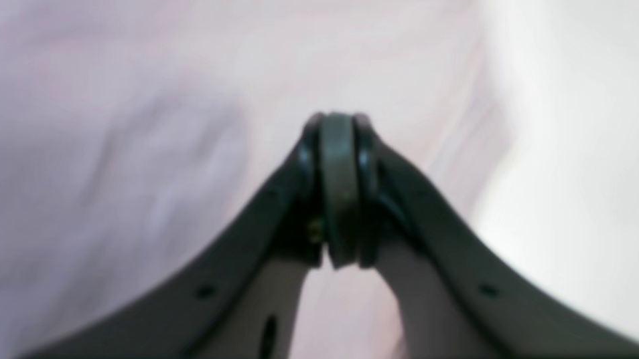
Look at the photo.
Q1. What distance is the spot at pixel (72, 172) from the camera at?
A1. Around 17 centimetres.

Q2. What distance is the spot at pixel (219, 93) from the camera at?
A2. Around 18 centimetres.

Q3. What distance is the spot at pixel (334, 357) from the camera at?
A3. Around 17 centimetres.

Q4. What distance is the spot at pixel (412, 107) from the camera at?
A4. Around 19 centimetres.

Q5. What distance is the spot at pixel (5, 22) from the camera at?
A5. Around 17 centimetres.

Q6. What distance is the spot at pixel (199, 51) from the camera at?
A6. Around 18 centimetres.

